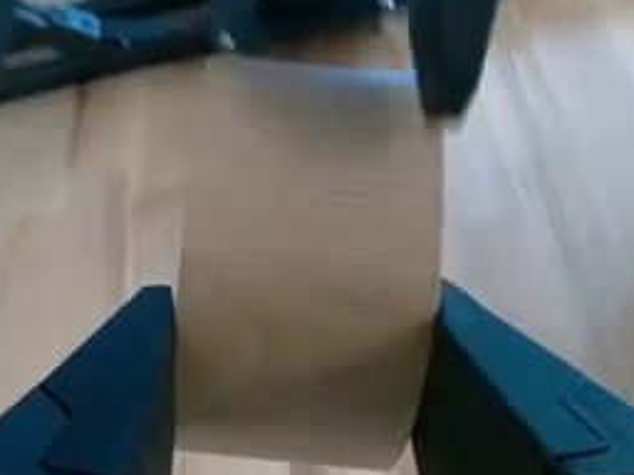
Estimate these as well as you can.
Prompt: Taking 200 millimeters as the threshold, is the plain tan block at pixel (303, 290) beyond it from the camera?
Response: No.

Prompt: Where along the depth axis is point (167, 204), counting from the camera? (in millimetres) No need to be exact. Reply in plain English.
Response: Looks like 495 millimeters.

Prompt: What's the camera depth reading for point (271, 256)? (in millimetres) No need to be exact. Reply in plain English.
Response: I'd estimate 96 millimeters.

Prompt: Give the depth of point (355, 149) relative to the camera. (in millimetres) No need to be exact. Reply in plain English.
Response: About 102 millimeters from the camera.

